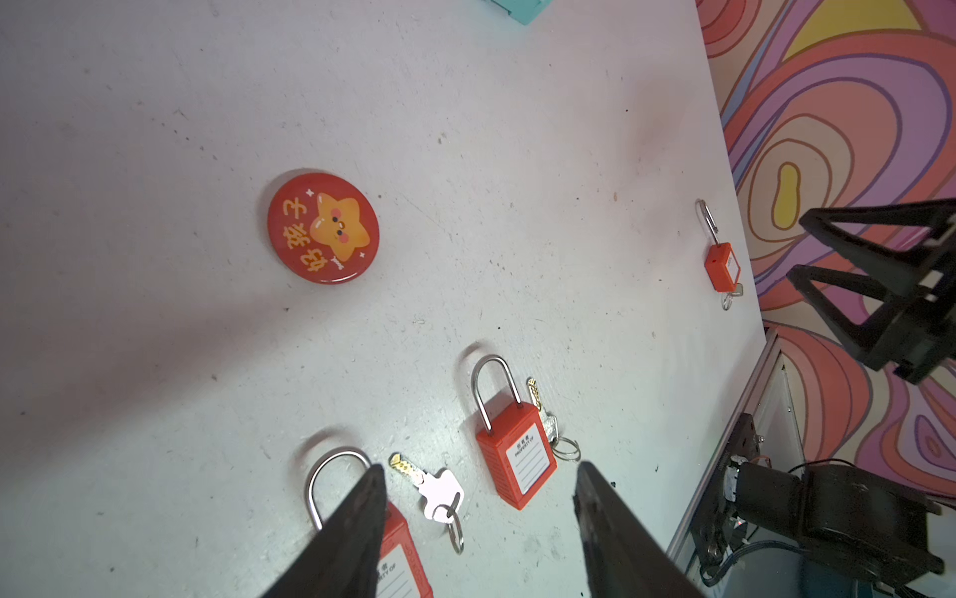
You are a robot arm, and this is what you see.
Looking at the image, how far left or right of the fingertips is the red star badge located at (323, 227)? Left: 72 millimetres
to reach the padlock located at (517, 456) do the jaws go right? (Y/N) Y
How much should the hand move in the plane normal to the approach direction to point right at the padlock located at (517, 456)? Right: 24 millimetres, down: 84 millimetres
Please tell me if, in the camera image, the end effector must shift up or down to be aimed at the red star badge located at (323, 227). Up
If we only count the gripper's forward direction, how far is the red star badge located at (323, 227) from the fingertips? About 93 millimetres
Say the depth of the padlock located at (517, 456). About 201 millimetres
